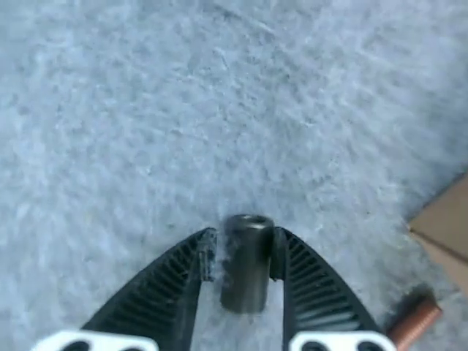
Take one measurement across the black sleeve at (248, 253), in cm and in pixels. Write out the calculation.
Physical size ≈ 3.6 cm
Endpoints: (245, 312), (251, 214)
Size in pixels = √((251 − 245)² + (312 − 214)²) = 98 px
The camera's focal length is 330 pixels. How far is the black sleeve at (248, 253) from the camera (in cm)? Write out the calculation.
Distance from the camera = focal length × physical size ÷ size in pixels = 330 × 3.6 ÷ 98 = 12.1 cm
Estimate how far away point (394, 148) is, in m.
0.126
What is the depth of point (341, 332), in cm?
7.9
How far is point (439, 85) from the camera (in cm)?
12.3
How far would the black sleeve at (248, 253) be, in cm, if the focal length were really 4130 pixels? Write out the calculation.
Distance from the camera = focal length × physical size ÷ size in pixels = 4130 × 3.6 ÷ 98 = 151.7 cm
